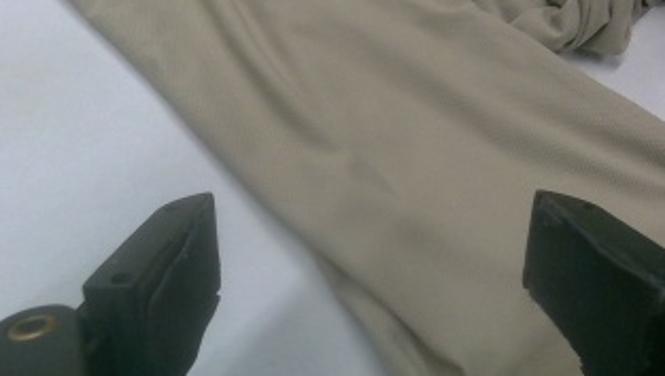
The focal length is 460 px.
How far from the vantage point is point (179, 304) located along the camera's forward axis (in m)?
0.077

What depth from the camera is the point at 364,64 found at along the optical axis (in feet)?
0.669

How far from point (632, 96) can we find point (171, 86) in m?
0.205

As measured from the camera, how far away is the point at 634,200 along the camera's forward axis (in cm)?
17.3

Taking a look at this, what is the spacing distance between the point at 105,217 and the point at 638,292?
14.7cm

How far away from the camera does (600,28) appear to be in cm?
23.2

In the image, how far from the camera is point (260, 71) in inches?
7.57

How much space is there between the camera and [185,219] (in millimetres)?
85

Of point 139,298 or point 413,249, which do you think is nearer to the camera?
point 139,298

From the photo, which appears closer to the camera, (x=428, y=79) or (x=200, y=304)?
(x=200, y=304)

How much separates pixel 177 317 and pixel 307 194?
0.299ft

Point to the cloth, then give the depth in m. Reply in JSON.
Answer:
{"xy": [387, 120], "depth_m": 0.187}

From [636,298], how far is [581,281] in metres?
0.013

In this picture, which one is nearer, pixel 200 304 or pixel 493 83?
pixel 200 304

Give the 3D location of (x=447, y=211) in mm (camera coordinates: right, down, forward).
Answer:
(41, 8, 165)

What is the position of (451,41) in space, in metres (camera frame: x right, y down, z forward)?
(0.056, -0.069, 0.217)

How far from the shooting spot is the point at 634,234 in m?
0.079

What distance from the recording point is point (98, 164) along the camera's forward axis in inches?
6.39
